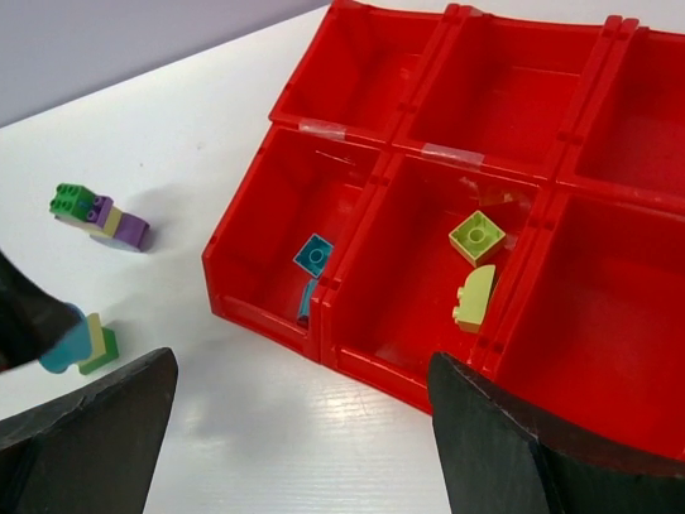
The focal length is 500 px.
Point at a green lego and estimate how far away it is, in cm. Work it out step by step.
Location: (477, 239)
Endpoints: (463, 223), (493, 254)
Apparent span = √((493 - 463)² + (254 - 223)²) = 43 px
Physical span ≈ 3.6 cm
Distance from the camera = focal length × physical span / apparent span = 500 × 3.6 / 43 = 41.9 cm
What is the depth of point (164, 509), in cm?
44.3
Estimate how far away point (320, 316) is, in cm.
36.6
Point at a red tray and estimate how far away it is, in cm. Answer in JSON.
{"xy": [417, 120], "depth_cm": 37.9}
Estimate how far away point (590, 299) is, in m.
0.366
